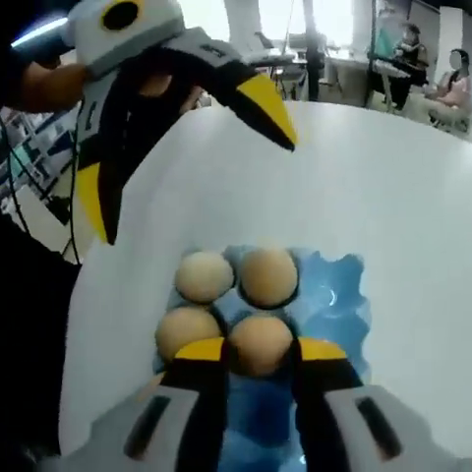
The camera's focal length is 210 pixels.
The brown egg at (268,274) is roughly 3.9 centimetres across.
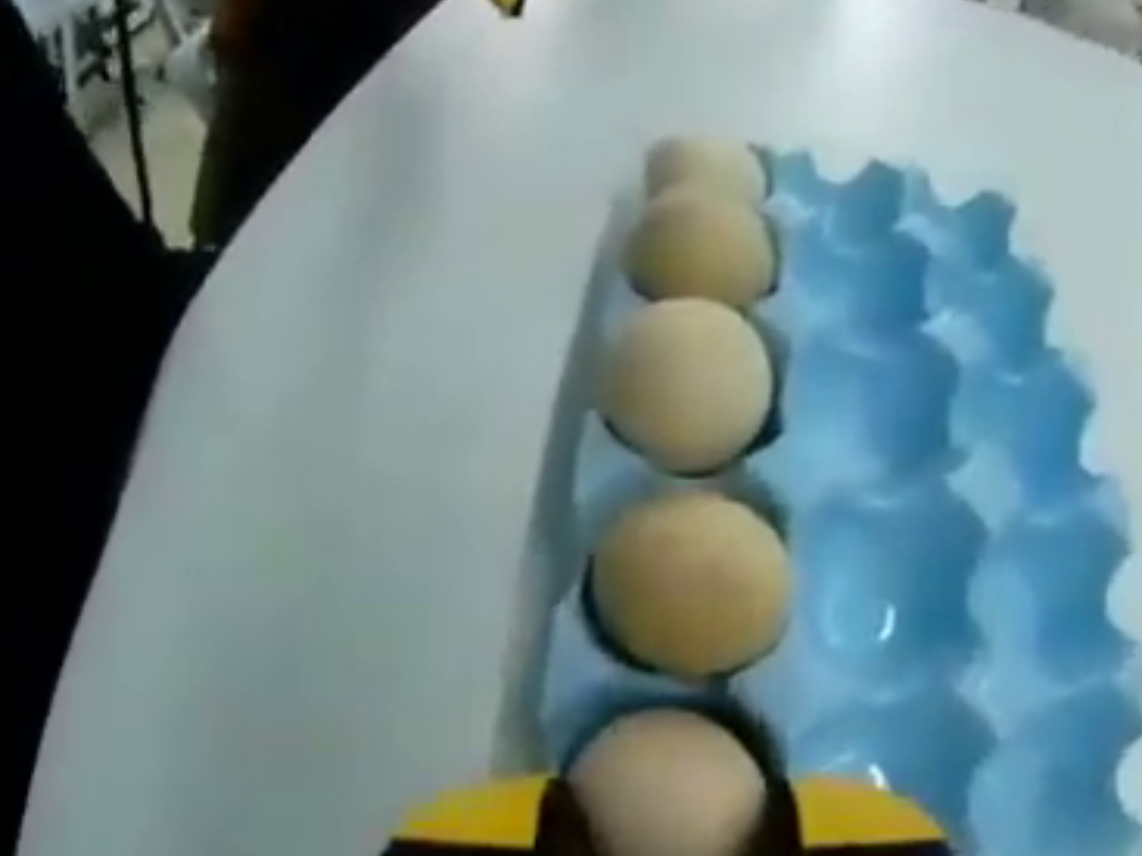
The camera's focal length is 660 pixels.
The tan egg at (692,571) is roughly 3.9 centimetres across.
